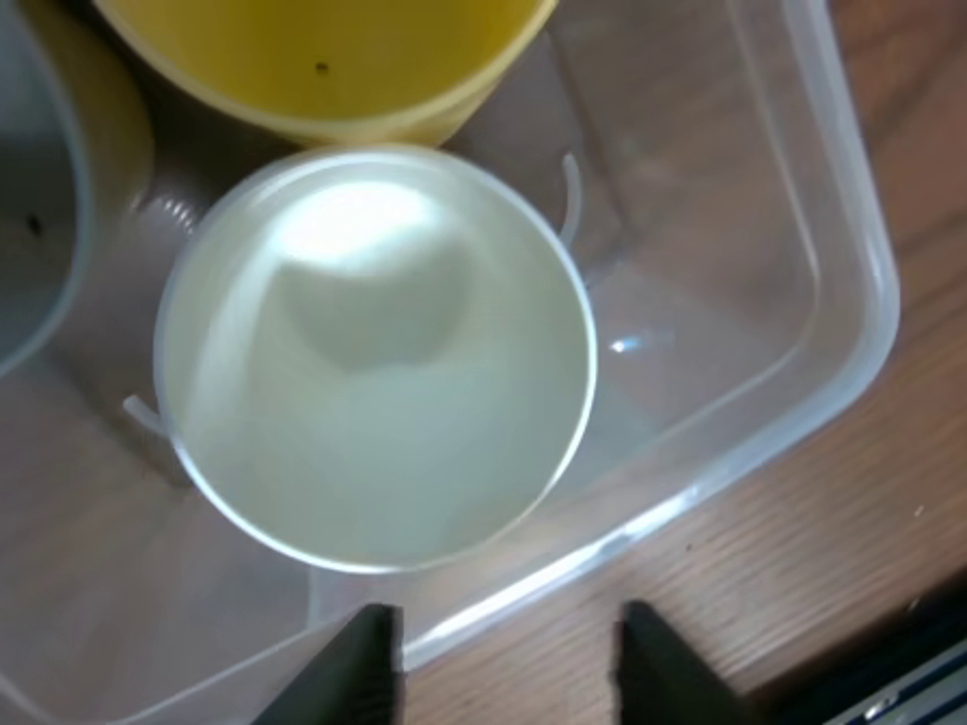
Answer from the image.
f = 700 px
Q1. Is the white bowl seen at (x=378, y=331) left or right of the robot hand?
A1. The white bowl seen at (x=378, y=331) is positioned to the gripper's left.

Q2. left/right distance from the fingertips to the container seen at (x=50, y=622)
A2. Relative to the jaws, the side-to-side position of the container seen at (x=50, y=622) is 13.7 centimetres left.

Q3. Along the direction of approach, how far does the container seen at (x=50, y=622) lie ahead of the tips?
A3. The approach depth from the fingertips to the container seen at (x=50, y=622) is about 9.2 centimetres.

Q4. find the forward offset of the white bowl seen at (x=378, y=331) from the fingertips along the approach axis
A4. Projected onto the approach axis, the distance from the fingertips to the white bowl seen at (x=378, y=331) comes to 5.1 centimetres.

